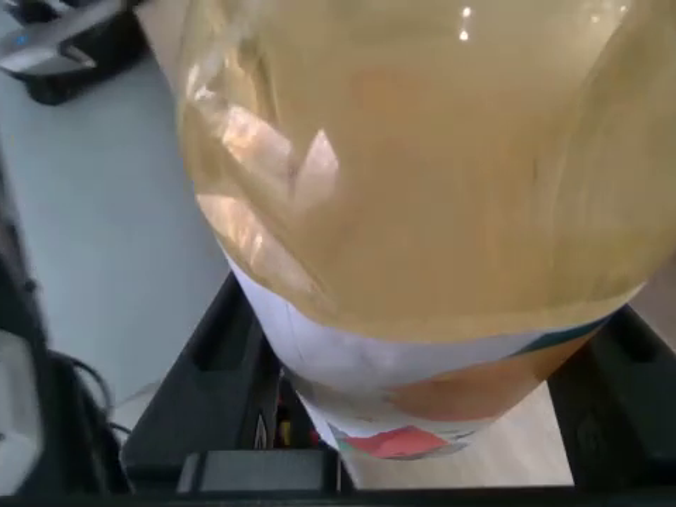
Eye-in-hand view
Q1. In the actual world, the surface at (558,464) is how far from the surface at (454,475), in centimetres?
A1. distance from the surface at (558,464) to the surface at (454,475) is roughly 7.4 cm

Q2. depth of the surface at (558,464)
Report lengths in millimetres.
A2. The surface at (558,464) has a depth from the camera of 316 mm.

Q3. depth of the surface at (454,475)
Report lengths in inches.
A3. Seen from the camera, the surface at (454,475) lies at a depth of 12.9 in.

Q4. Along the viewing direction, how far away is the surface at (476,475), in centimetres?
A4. The distance from the camera to the surface at (476,475) is 32.7 cm.

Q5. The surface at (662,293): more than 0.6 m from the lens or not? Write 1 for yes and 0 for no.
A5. 0

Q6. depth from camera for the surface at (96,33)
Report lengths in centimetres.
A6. Looking through the camera, the surface at (96,33) is about 166.6 cm away.

